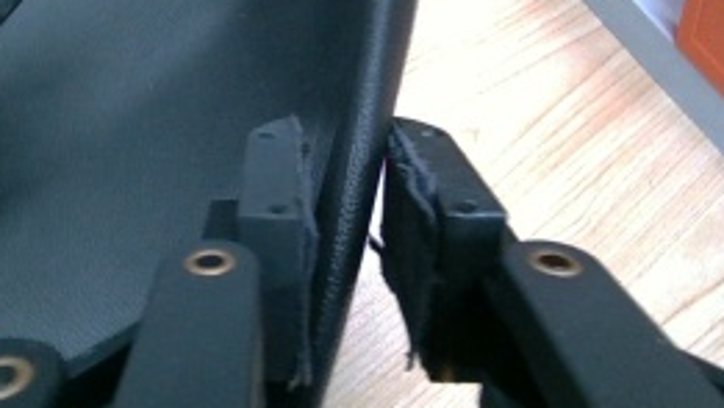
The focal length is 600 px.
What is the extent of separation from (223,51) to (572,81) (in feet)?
0.333

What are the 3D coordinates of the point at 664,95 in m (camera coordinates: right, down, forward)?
(0.088, -0.032, 0.187)

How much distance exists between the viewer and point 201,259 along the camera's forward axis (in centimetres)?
7.2

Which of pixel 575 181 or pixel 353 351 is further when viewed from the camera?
pixel 575 181

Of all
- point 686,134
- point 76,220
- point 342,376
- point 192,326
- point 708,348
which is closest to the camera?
point 192,326

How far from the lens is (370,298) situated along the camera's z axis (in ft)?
0.464

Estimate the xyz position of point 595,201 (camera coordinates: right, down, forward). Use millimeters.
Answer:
(60, -1, 167)

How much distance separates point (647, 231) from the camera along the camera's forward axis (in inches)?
6.66

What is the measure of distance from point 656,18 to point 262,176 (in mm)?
144

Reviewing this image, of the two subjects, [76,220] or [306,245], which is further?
[76,220]

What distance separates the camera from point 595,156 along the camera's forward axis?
0.172 meters

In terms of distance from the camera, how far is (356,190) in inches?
3.32

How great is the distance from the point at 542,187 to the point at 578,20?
59 mm

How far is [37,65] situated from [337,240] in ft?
0.263

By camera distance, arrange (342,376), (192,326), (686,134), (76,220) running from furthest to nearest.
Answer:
(686,134) → (342,376) → (76,220) → (192,326)

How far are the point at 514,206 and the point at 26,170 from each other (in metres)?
0.115

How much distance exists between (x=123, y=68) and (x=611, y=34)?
5.65 inches

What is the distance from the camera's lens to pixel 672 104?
18.6 centimetres

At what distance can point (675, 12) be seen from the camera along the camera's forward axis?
7.08 inches

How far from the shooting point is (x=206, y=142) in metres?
0.125

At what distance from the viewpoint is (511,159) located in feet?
0.539

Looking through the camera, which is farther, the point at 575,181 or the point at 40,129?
the point at 575,181

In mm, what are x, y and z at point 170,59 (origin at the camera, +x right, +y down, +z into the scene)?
(-43, -33, 131)
